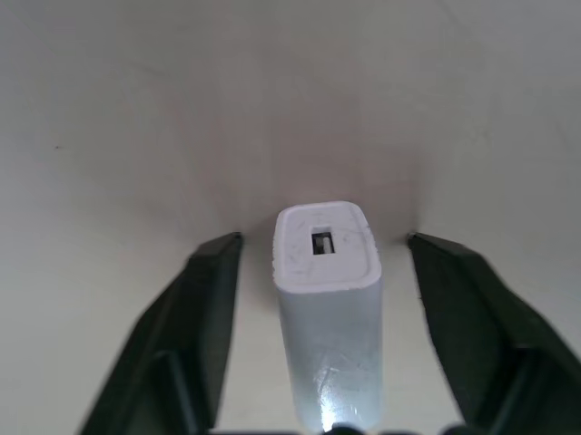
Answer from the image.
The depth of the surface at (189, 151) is 89 mm.
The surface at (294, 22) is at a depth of 74 mm.
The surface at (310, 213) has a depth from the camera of 93 mm.
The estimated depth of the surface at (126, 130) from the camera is 86 mm.
